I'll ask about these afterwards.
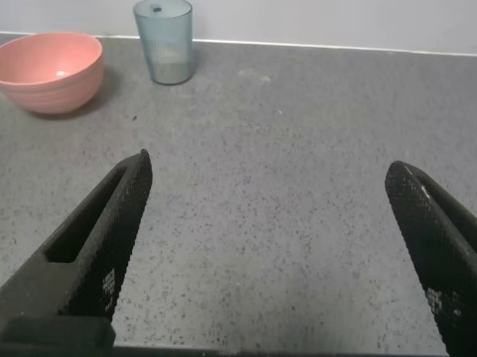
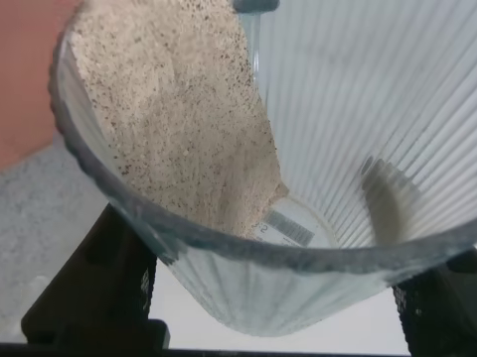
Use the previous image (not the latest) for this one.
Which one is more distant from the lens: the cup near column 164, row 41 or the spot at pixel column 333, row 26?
the spot at pixel column 333, row 26
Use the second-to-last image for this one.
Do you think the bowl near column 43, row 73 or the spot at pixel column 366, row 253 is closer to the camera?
the spot at pixel column 366, row 253
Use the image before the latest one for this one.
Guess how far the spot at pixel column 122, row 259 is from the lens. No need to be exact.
roughly 90 millimeters
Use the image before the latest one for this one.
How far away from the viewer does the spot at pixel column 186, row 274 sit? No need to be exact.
roughly 301 millimeters
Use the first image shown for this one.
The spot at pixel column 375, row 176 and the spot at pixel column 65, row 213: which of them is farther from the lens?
the spot at pixel column 375, row 176
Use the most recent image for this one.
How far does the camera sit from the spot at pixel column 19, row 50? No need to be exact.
roughly 95 millimeters
